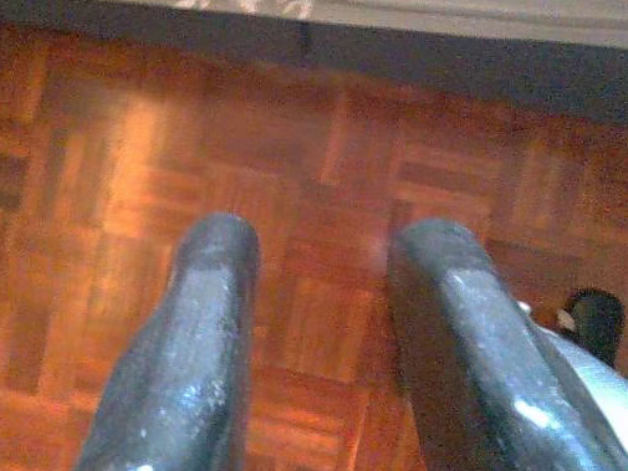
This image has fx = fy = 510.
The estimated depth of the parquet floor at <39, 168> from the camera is 703 millimeters.
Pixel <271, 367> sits 704 millimeters from the camera.
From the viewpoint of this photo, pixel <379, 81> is 675 millimeters away.
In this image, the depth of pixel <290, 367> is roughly 704 millimeters.
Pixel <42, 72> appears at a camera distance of 693 millimeters.
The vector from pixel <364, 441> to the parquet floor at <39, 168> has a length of 610 millimeters.
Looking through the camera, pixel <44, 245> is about 709 millimeters away.
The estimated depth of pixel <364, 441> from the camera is 713 millimeters.
